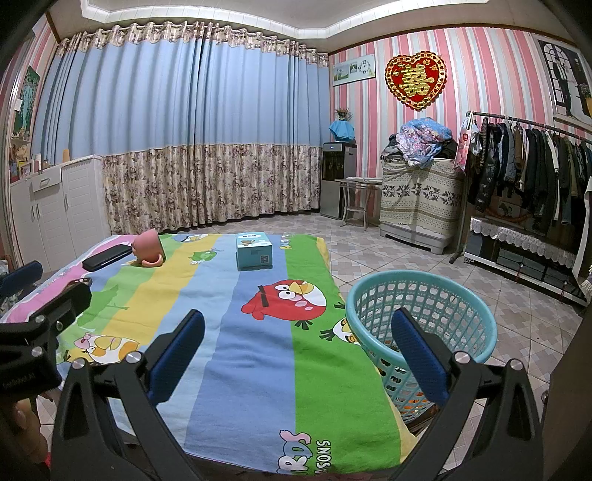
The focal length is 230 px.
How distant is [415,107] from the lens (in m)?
2.001

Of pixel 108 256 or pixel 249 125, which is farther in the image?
pixel 249 125

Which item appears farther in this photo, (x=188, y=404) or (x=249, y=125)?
(x=249, y=125)

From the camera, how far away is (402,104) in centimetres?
212.3

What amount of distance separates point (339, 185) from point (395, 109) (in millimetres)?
1248

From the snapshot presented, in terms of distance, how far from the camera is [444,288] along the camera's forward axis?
1.187 feet

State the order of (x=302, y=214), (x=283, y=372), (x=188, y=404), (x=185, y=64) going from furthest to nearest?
(x=302, y=214) → (x=185, y=64) → (x=283, y=372) → (x=188, y=404)

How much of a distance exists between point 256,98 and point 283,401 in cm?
296.4

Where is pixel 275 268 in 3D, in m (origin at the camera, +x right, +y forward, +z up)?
(-0.043, 0.457, -0.051)

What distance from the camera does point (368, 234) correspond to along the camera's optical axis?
2.338m

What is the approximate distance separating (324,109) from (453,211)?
2337mm

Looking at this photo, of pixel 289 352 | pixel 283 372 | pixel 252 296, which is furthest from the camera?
pixel 252 296

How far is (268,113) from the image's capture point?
2.534 m

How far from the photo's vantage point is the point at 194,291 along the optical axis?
1.176ft

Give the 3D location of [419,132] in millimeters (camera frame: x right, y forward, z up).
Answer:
(1139, 1717, 1023)

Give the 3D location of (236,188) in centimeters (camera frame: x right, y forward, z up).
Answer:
(-72.6, 263.5, 65.0)

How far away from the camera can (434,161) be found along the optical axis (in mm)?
1639

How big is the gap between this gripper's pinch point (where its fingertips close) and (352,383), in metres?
0.136

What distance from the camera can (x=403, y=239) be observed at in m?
2.073

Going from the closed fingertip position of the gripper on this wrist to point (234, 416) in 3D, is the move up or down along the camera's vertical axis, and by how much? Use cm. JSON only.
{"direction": "down", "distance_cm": 11.7}

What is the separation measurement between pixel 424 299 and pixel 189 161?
2476 millimetres

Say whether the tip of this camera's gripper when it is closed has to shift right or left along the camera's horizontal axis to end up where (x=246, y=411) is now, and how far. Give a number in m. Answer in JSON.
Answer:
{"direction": "left", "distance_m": 0.046}

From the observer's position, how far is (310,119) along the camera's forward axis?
2.878 meters

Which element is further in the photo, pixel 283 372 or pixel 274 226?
pixel 274 226

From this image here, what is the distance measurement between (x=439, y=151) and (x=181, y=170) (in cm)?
259.0

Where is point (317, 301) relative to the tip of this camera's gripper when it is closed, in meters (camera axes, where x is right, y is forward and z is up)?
(0.031, 0.223, -0.056)

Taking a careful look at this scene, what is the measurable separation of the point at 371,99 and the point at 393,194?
57.05 inches
